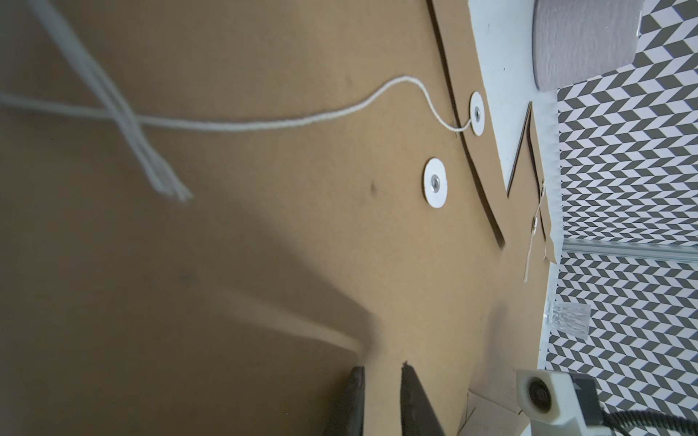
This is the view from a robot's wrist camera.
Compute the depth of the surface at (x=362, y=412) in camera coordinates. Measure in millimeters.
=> ~72 mm
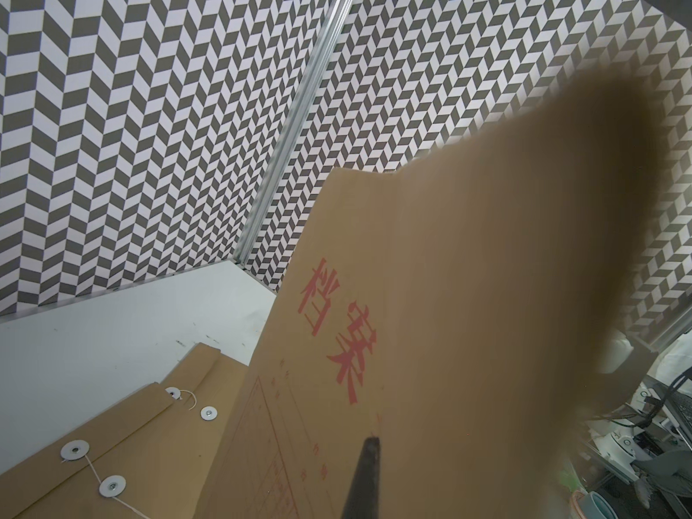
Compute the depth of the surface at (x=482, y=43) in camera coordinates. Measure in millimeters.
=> ~639 mm
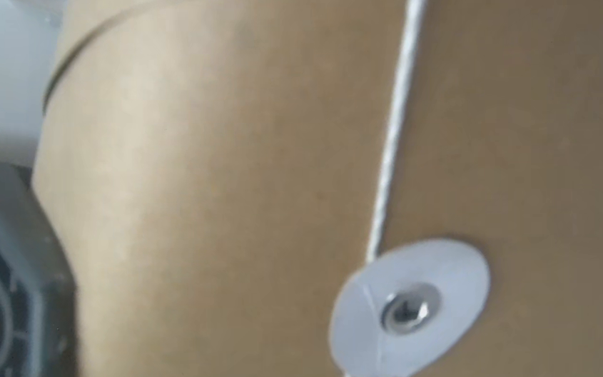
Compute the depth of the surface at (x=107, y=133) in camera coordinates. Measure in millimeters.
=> ~68 mm
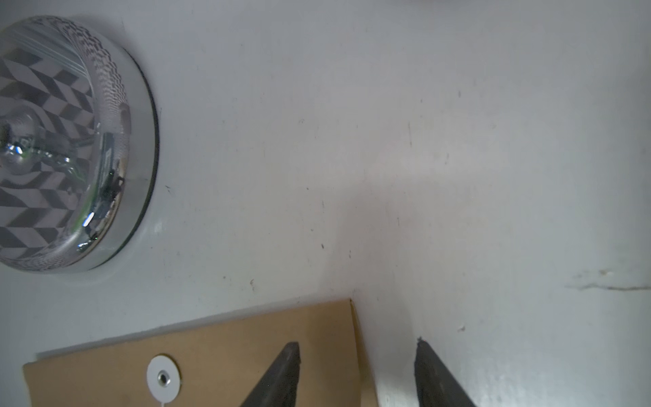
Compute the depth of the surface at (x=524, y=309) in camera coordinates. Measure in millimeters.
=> ~96 mm
